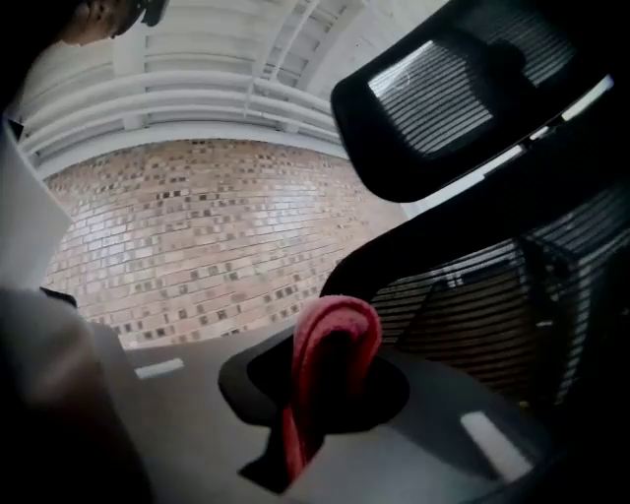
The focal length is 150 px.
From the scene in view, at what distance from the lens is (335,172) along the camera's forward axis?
164.2 cm

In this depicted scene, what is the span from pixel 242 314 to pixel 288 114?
185.5 centimetres

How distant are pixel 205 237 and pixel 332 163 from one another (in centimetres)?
159.7

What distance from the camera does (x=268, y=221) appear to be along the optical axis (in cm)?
97.7

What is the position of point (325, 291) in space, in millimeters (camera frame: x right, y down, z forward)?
(9, 45, 145)

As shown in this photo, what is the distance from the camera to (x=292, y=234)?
1.043m

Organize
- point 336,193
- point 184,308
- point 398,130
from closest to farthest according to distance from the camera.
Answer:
point 398,130, point 184,308, point 336,193

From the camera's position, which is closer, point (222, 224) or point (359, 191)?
point (222, 224)

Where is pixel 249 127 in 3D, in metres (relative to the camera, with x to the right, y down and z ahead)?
(-0.683, -1.216, 1.186)

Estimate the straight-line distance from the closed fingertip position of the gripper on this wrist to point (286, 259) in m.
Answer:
0.868

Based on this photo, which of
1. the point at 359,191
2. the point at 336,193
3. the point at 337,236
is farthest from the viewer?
the point at 359,191

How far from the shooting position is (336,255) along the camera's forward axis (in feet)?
3.887

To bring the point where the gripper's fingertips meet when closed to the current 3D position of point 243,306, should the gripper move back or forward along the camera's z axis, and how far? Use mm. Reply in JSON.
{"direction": "forward", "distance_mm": 615}

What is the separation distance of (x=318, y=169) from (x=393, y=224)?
1.258 m

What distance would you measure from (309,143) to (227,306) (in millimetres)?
1865

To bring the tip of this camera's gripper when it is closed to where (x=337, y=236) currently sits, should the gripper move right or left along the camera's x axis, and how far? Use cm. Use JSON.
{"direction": "right", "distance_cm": 18.2}

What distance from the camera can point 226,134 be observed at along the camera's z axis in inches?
40.19

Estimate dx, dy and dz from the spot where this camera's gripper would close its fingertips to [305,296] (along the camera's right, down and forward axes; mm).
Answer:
(-65, 268, 821)

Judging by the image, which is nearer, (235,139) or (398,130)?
(398,130)

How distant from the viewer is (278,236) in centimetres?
97.7

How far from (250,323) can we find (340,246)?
877 mm

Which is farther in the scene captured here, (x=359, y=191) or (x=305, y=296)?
(x=359, y=191)

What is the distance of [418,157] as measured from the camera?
0.090 metres

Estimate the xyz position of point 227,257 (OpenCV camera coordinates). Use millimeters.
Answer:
(-504, 58, 766)

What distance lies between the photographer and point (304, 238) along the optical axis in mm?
1084

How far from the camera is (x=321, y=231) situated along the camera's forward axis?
119.4cm

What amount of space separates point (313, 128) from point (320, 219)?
1118 mm
